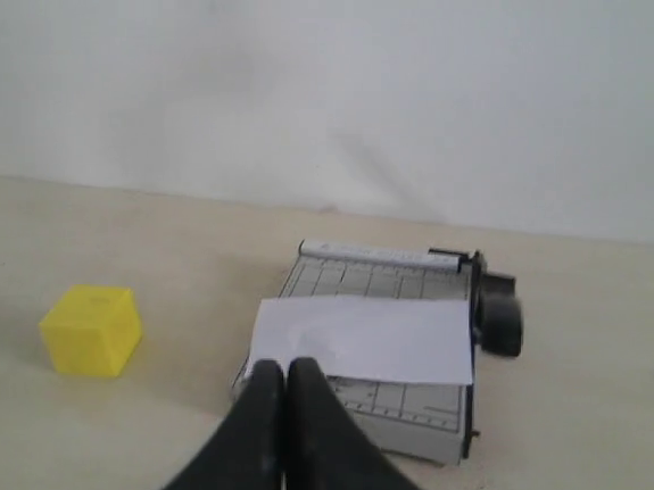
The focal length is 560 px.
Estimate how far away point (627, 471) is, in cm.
40.1
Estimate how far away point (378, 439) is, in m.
0.421
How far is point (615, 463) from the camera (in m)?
0.407
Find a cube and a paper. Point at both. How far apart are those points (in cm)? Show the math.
Cube: pixel (91, 332), depth ≈ 48.8 cm
Paper: pixel (359, 338), depth ≈ 48.1 cm
Gap across the image ≈ 23.2 cm
Depth gap = 48.8 − 48.1 = 0.7 cm
Straight-line distance = √(gap across the image² + depth gap²) = √(23.2² + 0.7²) = 23.2 cm
